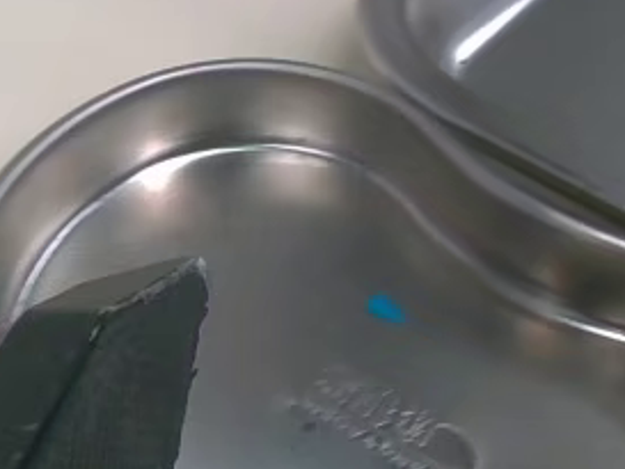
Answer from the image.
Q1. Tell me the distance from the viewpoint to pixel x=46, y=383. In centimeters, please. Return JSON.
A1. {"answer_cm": 7.2}

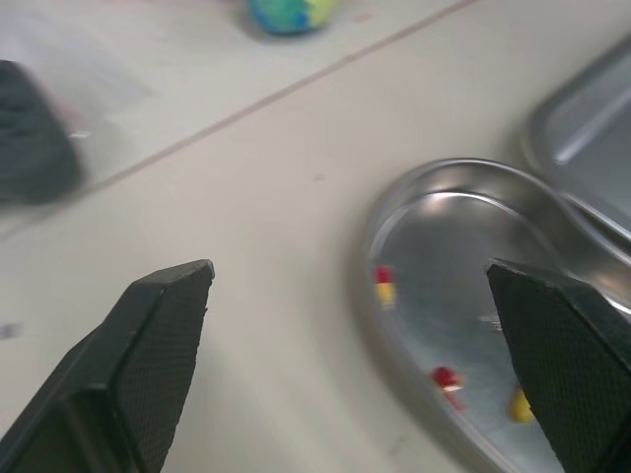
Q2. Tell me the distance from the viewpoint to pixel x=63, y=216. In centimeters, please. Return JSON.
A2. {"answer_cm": 20.6}

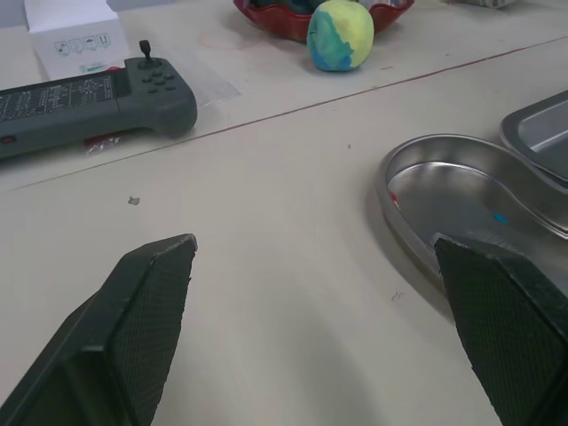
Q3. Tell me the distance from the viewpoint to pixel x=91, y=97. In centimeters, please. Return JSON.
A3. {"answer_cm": 27.2}

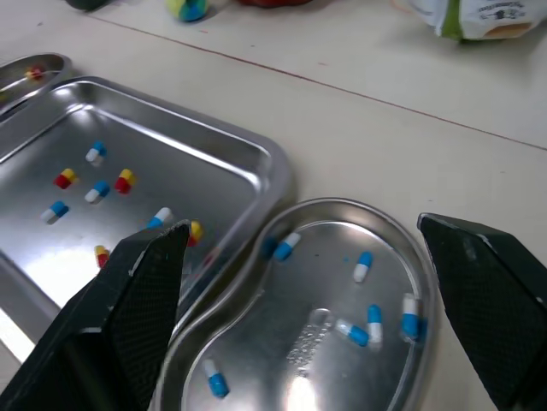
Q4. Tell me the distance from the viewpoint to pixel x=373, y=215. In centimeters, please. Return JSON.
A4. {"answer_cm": 20.7}

